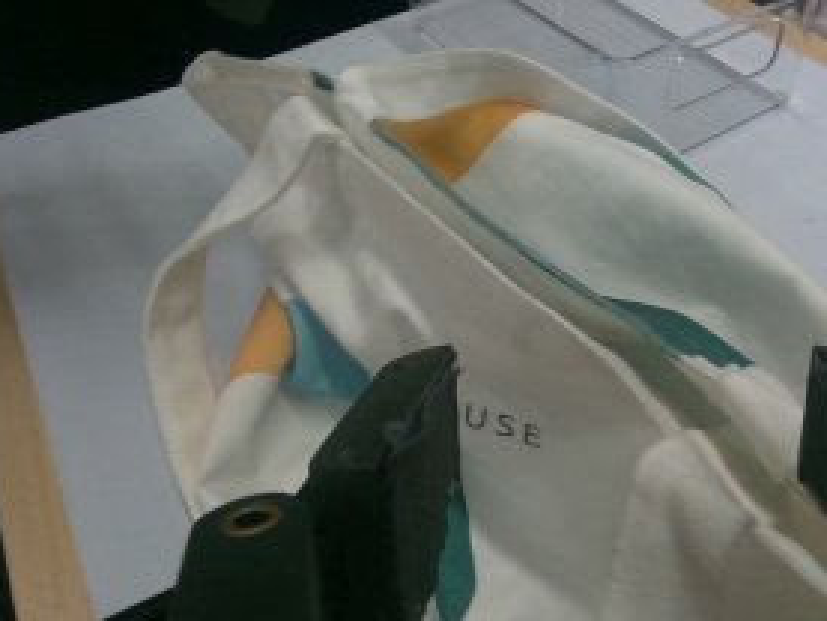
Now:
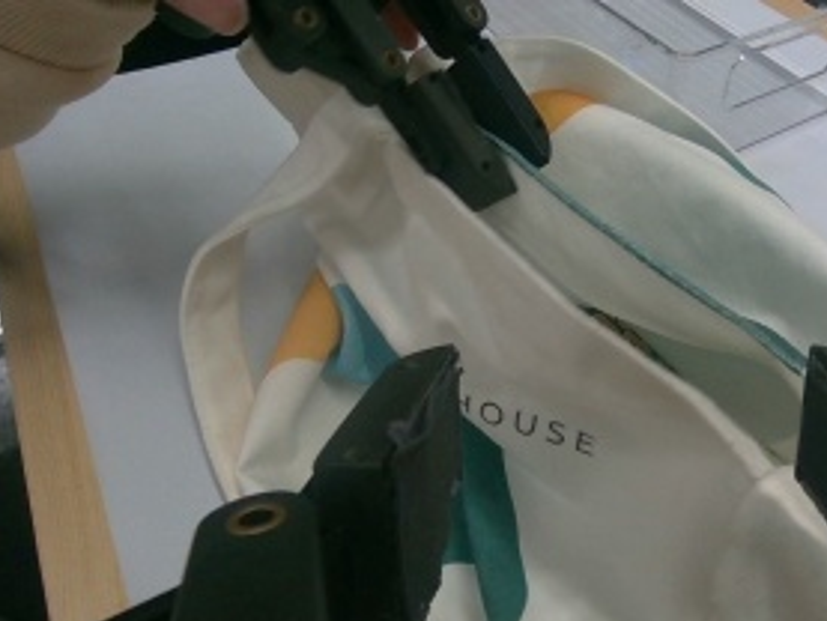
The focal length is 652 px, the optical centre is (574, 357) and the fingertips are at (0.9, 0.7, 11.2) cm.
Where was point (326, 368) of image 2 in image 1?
[282, 381]
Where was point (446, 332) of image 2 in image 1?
[405, 336]
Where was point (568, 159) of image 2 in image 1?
[507, 165]
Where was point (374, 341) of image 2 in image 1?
[331, 352]
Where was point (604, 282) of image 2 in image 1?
[538, 277]
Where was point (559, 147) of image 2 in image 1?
[499, 154]
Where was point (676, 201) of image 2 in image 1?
[614, 200]
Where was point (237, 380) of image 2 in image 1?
[200, 396]
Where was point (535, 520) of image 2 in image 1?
[486, 513]
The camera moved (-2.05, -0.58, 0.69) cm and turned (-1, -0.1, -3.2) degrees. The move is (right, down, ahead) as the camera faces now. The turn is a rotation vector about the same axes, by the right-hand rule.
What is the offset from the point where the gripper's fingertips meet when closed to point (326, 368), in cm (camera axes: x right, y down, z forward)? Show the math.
Same point in image 1: (282, 381)
Lens distortion: small
With the camera's turn undone = (282, 381) rotated by (1, 0.1, 3.2) degrees = (283, 353)
Disparity in x = 283 - 326 = -43 px
Pixels from centre = 283 - 574 = -291 px
Depth = (focal length × move right - pixels from centre × move ahead) / disparity = (652 × (-2.05) - (-291) × 0.69) / (-43) = (-1336.6 - (-200.79)) / (-43) = -1135.81 / (-43) = 26.4 cm
Right of the camera = (x - centre x) × depth / focal length = (326 - 574) × 26.4 / 652 = -10.0 cm
Down from the camera = (y - centre y) × depth / focal length = (368 - 357) × 26.4 / 652 = 0.4 cm
From the fingertips = (right, down, depth) - fingertips = (-10.0, 0.4, 26.4) - (0.9, 0.7, 11.2) = (-10.9, -0.3, 15.2) cm
Is that point where the fingertips would close? no
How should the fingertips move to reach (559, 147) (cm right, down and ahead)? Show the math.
Same point in image 1: (499, 154)
Lens distortion: small
With the camera's turn undone = (499, 154) rotated by (1, 0.1, 3.2) degrees = (512, 138)
Disparity in x = 512 - 559 = -47 px
Pixels from centre = 512 - 574 = -62 px
Depth = (focal length × move right - pixels from centre × move ahead) / disparity = (652 × (-2.05) - (-62) × 0.69) / (-47) = (-1336.6 - (-42.78)) / (-47) = -1293.82 / (-47) = 27.5 cm
Right of the camera = (x - centre x) × depth / focal length = (559 - 574) × 27.5 / 652 = -0.6 cm
Down from the camera = (y - centre y) × depth / focal length = (147 - 357) × 27.5 / 652 = -8.9 cm
From the fingertips = (right, down, depth) - fingertips = (-0.6, -8.9, 27.5) - (0.9, 0.7, 11.2) = (-1.5, -9.6, 16.3) cm
Is that point where the fingertips would close? no
